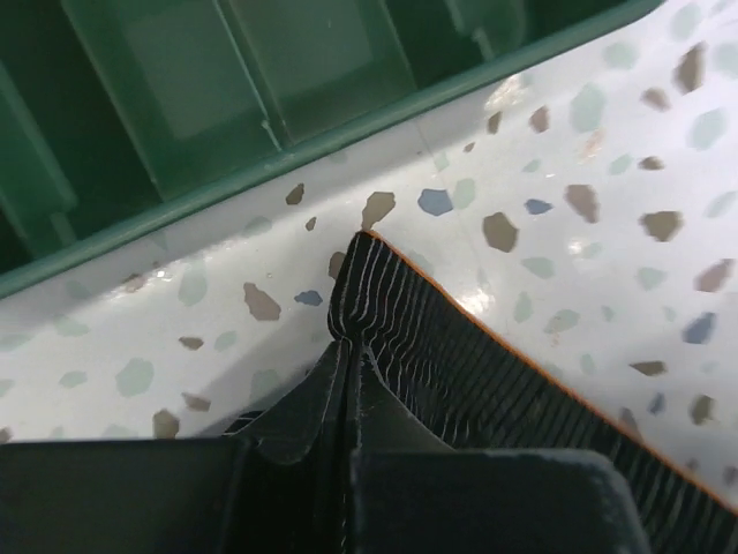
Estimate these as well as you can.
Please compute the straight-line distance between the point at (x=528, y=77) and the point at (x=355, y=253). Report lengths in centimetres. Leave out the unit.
10.7
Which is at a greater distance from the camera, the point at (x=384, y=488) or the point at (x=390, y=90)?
point at (x=390, y=90)
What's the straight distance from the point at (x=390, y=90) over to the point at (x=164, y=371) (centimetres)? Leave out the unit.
15.7
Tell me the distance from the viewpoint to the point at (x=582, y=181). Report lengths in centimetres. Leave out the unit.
20.1
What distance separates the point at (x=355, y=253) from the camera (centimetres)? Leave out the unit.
19.8
